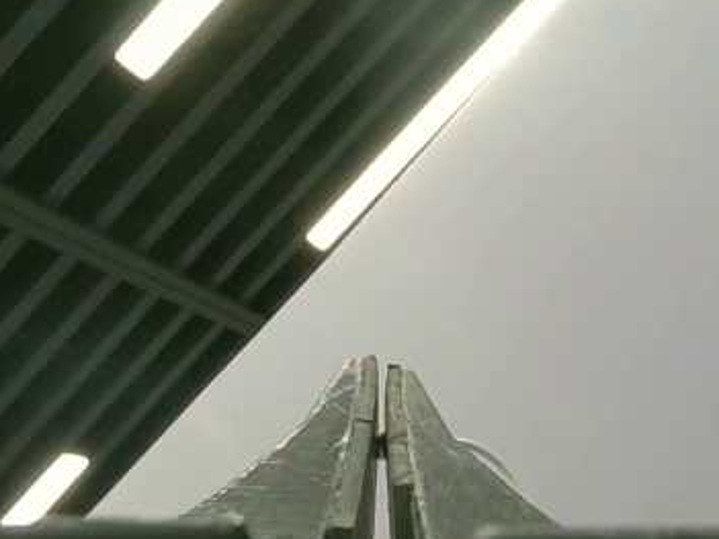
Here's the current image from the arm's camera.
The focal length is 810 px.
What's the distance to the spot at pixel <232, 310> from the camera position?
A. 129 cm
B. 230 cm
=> B
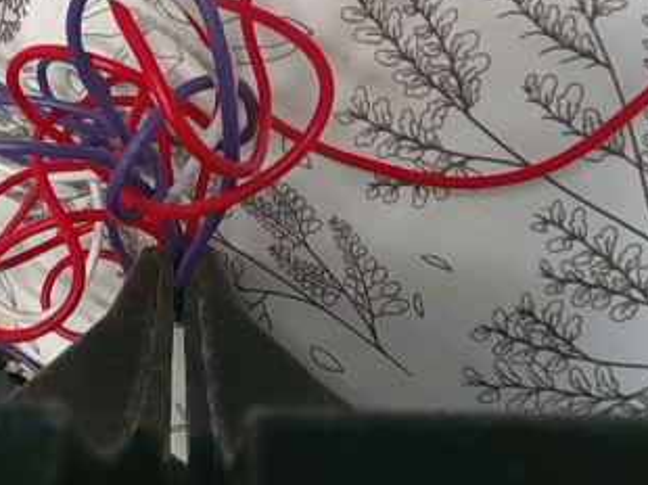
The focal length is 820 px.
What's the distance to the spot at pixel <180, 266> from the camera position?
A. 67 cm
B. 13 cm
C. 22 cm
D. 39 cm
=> B
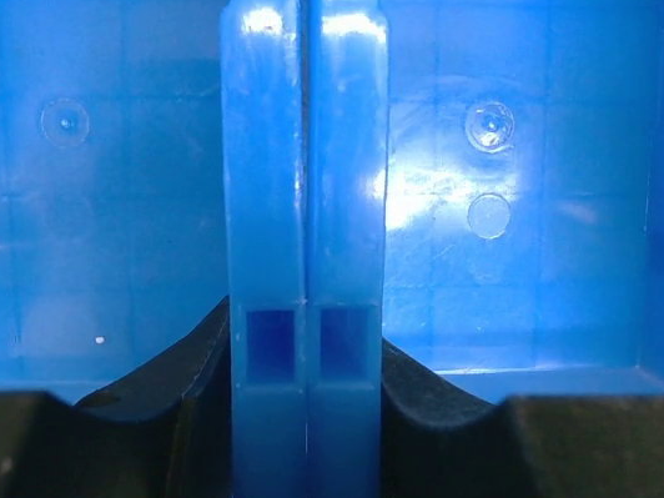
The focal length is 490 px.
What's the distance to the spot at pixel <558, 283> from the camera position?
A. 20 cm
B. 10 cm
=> A
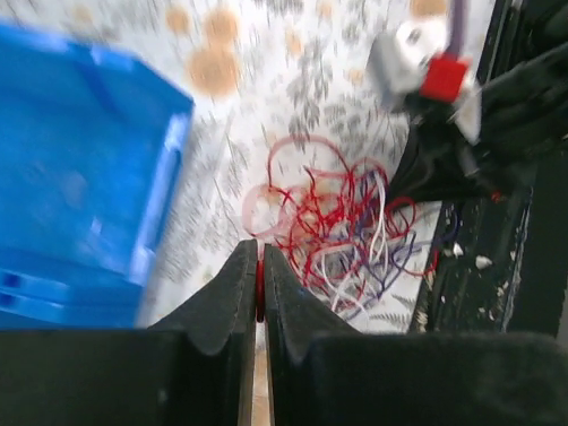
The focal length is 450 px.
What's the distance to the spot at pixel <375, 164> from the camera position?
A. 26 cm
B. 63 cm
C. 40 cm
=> C
